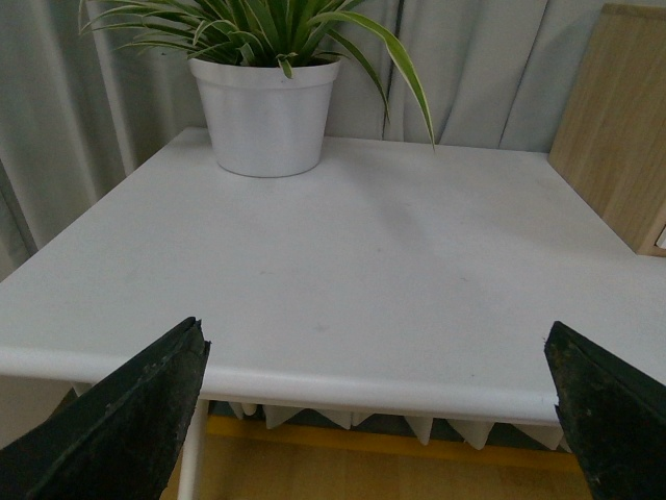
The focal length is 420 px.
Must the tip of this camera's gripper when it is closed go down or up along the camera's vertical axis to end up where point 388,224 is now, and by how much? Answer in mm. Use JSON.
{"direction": "up", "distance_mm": 52}

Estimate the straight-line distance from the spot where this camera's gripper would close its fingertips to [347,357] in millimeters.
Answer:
190

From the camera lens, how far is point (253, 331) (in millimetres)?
301

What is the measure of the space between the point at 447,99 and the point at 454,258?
338 millimetres

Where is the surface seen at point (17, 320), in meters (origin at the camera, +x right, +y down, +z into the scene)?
(-0.230, 0.047, 0.300)

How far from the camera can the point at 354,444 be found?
1.03 meters

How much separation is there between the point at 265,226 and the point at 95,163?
1.316 feet

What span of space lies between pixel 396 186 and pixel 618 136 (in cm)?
25.4

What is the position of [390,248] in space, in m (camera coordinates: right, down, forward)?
(0.057, -0.007, 0.407)

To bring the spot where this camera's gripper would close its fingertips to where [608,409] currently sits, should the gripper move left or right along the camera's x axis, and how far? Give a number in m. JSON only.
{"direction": "right", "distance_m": 0.042}

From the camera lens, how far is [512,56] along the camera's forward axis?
572 millimetres

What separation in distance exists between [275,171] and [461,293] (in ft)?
0.93

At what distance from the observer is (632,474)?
0.07 m

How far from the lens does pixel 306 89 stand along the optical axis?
18.10 inches

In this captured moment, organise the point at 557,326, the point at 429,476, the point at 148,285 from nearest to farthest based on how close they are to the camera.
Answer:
the point at 557,326, the point at 148,285, the point at 429,476

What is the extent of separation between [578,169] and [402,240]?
0.30 meters

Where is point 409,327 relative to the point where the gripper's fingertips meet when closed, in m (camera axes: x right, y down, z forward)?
(0.048, 0.036, 0.211)

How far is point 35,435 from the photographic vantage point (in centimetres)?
6.3

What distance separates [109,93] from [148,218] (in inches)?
10.01

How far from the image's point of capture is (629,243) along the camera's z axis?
17.06 inches

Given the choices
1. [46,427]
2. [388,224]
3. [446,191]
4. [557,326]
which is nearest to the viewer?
[46,427]

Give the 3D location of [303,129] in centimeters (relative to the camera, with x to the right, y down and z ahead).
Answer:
(-3.5, -15.1, 49.9)

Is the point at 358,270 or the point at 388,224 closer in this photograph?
the point at 358,270

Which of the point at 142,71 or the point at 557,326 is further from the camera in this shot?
the point at 142,71

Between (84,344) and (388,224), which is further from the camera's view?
(388,224)

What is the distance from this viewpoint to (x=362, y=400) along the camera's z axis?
0.861 feet

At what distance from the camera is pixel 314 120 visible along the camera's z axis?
0.51 metres
